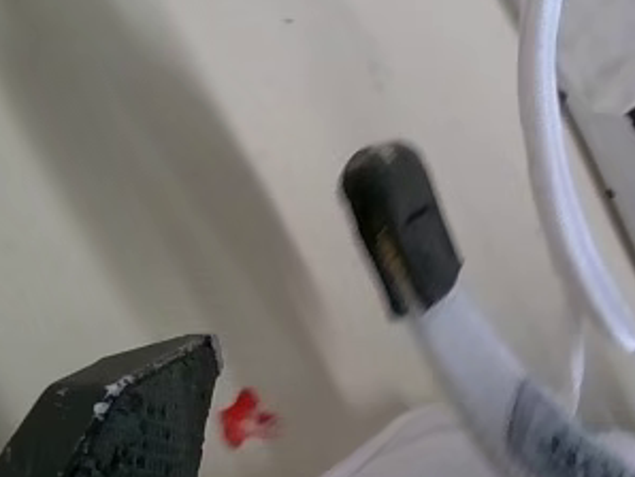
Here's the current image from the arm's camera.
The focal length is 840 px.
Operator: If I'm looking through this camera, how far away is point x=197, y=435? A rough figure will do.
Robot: 10 cm
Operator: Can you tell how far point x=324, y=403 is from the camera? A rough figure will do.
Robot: 17 cm
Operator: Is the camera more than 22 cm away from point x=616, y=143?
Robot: Yep
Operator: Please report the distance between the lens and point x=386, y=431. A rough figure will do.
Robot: 18 cm
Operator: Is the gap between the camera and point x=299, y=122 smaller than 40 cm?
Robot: Yep
